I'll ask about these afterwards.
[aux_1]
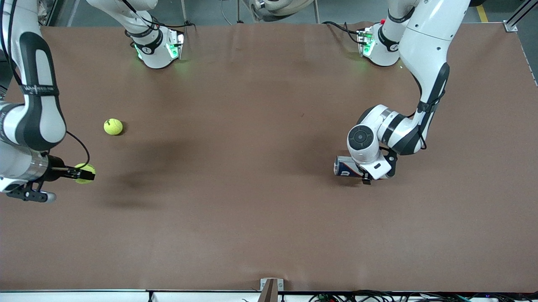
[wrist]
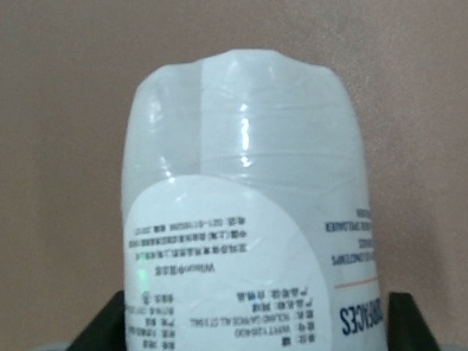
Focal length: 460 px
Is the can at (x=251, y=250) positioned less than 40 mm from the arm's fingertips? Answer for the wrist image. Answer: No
